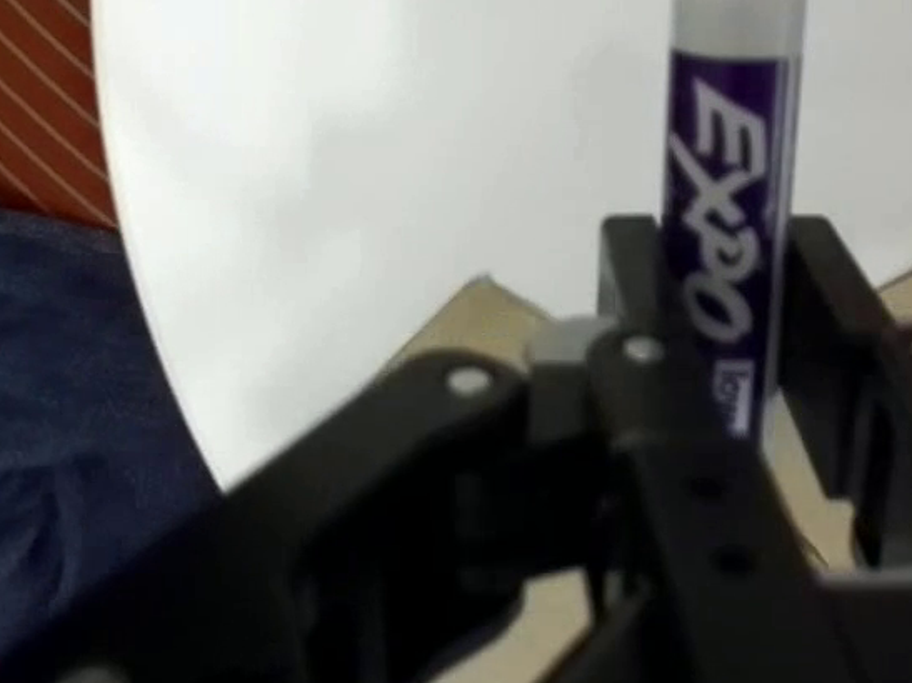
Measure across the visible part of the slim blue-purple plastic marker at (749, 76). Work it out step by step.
True span ≈ 1.5 cm
Opposite edges: (670, 70), (798, 81)
Span in pixels = √((798 − 670)² + (81 − 70)²) = 128 px
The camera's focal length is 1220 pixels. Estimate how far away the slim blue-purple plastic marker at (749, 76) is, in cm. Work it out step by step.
Depth = focal length × true span / span in pixels = 1220 × 1.5 / 128 = 14.3 cm
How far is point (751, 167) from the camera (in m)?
0.147
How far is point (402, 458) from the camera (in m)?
0.107
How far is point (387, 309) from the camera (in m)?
0.294
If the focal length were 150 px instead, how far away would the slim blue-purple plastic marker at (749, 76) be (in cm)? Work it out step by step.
Depth = focal length × true span / span in pixels = 150 × 1.5 / 128 = 1.8 cm
